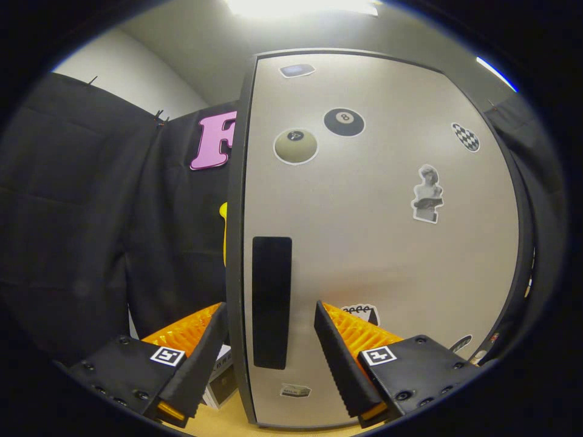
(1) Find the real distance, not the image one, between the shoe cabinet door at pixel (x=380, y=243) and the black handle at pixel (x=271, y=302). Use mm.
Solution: about 112 millimetres
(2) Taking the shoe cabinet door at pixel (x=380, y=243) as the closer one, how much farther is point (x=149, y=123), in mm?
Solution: about 637 millimetres
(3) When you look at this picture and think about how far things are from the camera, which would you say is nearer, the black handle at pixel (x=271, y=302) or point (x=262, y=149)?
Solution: the black handle at pixel (x=271, y=302)
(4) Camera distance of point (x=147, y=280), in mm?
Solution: about 598 millimetres
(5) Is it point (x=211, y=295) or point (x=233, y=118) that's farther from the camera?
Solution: point (x=233, y=118)
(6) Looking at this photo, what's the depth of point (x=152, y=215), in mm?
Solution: about 656 millimetres
